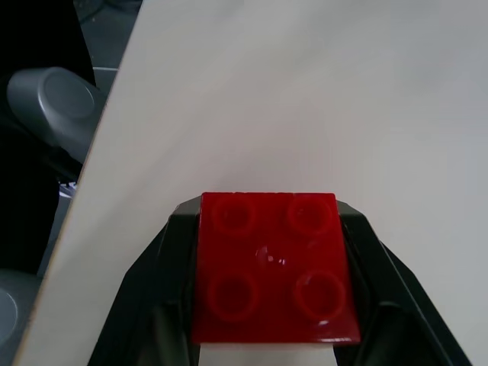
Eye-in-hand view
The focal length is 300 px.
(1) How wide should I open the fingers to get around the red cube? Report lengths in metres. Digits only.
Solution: 0.033
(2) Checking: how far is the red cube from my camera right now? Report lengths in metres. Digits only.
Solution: 0.064
